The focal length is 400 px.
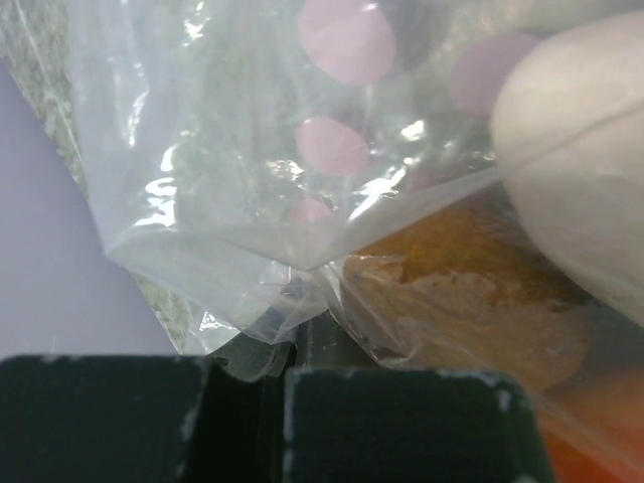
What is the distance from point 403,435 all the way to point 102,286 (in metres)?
0.353

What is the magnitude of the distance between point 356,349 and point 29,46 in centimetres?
28.2

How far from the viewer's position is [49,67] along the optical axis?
9.34 inches

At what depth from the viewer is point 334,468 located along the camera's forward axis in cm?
2.9

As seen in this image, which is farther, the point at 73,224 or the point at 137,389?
the point at 73,224

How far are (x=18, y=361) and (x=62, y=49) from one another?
0.251 m

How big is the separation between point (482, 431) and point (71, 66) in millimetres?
272

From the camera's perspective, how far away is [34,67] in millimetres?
249

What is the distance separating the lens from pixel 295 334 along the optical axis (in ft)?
0.308

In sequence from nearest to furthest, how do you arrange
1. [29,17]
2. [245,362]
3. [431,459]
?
[431,459] → [245,362] → [29,17]

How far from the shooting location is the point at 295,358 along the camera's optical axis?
8.0cm

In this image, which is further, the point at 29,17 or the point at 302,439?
the point at 29,17

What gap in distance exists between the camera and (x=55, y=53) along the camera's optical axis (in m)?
0.226

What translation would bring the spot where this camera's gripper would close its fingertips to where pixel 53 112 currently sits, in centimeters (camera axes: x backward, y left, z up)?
(-11.3, 17.4, 10.6)

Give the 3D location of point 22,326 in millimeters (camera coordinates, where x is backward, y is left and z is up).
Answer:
(-295, 226, -62)

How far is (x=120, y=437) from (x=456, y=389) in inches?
1.05

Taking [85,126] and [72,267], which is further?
[72,267]

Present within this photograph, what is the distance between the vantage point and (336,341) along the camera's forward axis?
89mm

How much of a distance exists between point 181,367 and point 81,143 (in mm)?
281

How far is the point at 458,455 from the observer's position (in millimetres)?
29

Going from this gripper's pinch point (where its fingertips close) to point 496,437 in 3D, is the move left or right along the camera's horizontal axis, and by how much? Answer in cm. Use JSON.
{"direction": "right", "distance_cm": 1.9}

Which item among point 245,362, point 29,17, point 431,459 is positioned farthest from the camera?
point 29,17

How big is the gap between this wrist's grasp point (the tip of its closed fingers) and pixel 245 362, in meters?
0.074

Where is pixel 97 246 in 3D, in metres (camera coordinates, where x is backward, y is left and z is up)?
(-0.328, 0.187, -0.002)

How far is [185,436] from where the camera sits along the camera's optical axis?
0.106ft

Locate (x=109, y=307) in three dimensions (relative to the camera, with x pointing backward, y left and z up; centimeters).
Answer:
(-32.8, 17.7, -5.3)

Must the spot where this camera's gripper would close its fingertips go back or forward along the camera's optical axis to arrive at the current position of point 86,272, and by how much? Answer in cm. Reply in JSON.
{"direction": "forward", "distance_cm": 17.3}
